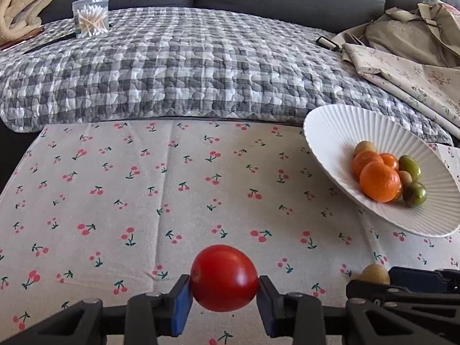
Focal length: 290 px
Prompt: Find the depth of the red tomato @ <223, 279>.
(a) 13.5 centimeters
(b) 7.0 centimeters
(c) 25.9 centimeters
(d) 49.8 centimeters
Response: a

Prompt: How wide does the hand have to open to take the red tomato @ <223, 279>?
(a) 3.4 centimeters
(b) 5.8 centimeters
Response: a

Prompt: What distance is the grey checked quilt @ <171, 68> from the camera at?
(a) 33.8 centimeters
(b) 6.0 centimeters
(c) 10.7 centimeters
(d) 19.0 centimeters
Response: a

